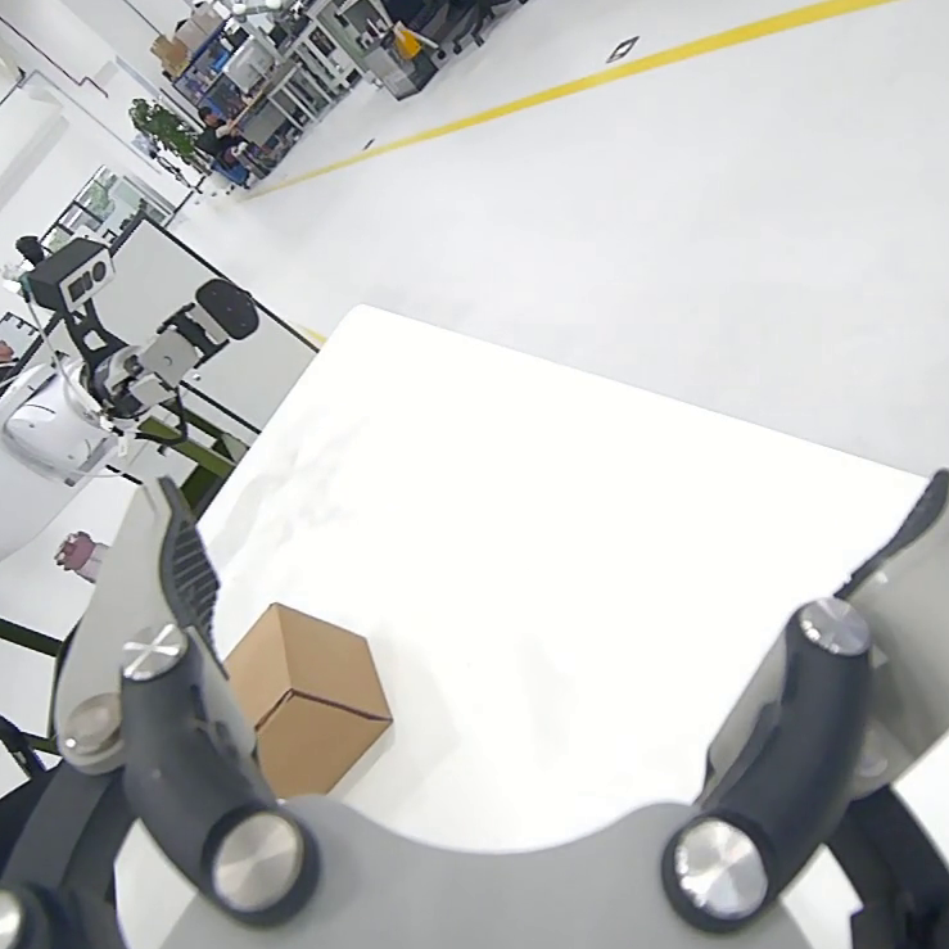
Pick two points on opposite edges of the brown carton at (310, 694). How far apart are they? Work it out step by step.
Actual size ~ 12.3 cm
Edges: (277, 604), (341, 778)
Size in the image = sqrt((341 - 277)**2 + (778 - 604)**2) = 185 px
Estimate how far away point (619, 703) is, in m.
0.306
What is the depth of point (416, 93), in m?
3.902
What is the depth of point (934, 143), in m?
1.168
